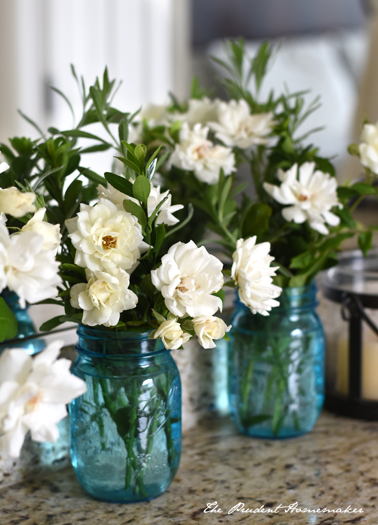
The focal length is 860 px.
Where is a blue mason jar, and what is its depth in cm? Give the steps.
Pixel: (124, 417)
Edges: (121, 331), (127, 502)
Size in pixels = √((127 − 121)² + (502 − 331)²) = 171 px
True size ≈ 13.1 cm
Distance = focal length × true size ÷ size in pixels = 860 × 13.1 ÷ 171 = 65.9 cm
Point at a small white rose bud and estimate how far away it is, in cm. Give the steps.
Pixel: (45, 230)
Edges: (33, 216), (58, 247)
Size in pixels = √((58 − 33)² + (247 − 216)²) = 40 px
True size ≈ 2.5 cm
Distance = focal length × true size ÷ size in pixels = 860 × 2.5 ÷ 40 = 53.8 cm
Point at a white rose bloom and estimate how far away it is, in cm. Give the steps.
Pixel: (150, 202)
Edges: (97, 188), (181, 208)
Size in pixels = √((181 − 97)² + (208 − 188)²) = 86 px
True size ≈ 6.1 cm
Distance = focal length × true size ÷ size in pixels = 860 × 6.1 ÷ 86 = 61.0 cm
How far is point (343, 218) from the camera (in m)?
0.768
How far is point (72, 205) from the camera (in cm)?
66.3
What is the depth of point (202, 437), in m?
0.832
